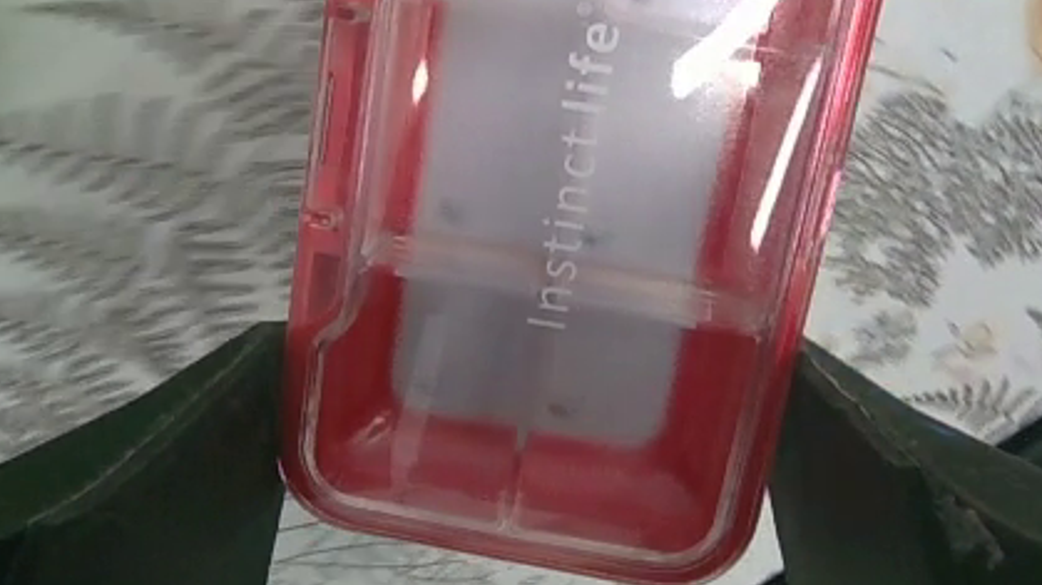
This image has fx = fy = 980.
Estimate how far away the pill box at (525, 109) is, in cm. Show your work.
Physical size ≈ 6.7 cm
Opposite edges: (320, 75), (842, 162)
Apparent size = sqrt((842 - 320)^2 + (162 - 75)^2) = 529 px
Distance from the camera = focal length * physical size / apparent size = 980 * 6.7 / 529 = 12.4 cm
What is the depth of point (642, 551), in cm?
13.2
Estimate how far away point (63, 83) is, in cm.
18.9
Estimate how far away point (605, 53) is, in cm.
12.4
